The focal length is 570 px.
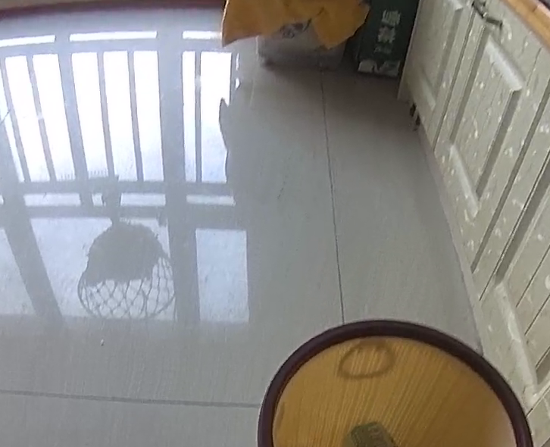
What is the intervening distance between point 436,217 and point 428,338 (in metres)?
0.591

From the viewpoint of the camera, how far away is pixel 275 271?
95.1 centimetres

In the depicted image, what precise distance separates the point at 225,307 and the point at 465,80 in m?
0.575

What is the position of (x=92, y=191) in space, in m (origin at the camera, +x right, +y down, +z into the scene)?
(-0.363, -0.073, 1.088)

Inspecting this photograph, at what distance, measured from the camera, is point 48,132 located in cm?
125.0

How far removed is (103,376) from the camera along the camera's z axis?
0.773m

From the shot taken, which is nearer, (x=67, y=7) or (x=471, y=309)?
(x=471, y=309)

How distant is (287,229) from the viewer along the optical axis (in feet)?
3.378

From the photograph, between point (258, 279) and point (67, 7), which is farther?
point (67, 7)

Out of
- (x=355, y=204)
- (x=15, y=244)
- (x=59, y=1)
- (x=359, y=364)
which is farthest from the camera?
(x=59, y=1)

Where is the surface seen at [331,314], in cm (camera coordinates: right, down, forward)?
(8.9, 14.3, 88.7)

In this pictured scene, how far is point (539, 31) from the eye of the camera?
0.622 metres

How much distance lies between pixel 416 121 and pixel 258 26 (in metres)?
0.457

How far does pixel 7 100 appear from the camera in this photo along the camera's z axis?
1373 mm

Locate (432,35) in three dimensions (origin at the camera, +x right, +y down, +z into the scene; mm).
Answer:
(329, -420, 1158)

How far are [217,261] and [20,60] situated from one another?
3.507 ft

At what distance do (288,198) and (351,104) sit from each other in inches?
16.89

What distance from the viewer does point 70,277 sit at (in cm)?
91.4

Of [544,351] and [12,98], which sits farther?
[12,98]

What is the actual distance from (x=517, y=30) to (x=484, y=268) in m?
0.367

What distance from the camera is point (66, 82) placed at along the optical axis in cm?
143.9

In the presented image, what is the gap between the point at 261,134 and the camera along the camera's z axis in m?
1.272

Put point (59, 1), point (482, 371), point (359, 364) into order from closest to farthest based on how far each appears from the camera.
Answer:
point (482, 371) < point (359, 364) < point (59, 1)
